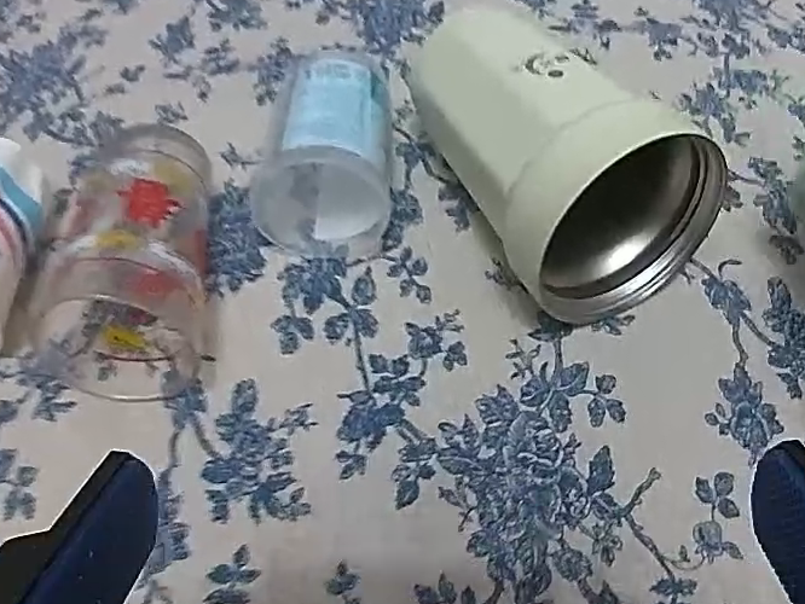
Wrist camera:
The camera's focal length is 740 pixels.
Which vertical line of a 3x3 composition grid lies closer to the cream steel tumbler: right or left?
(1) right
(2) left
1

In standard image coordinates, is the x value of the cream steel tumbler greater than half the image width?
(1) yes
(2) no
1

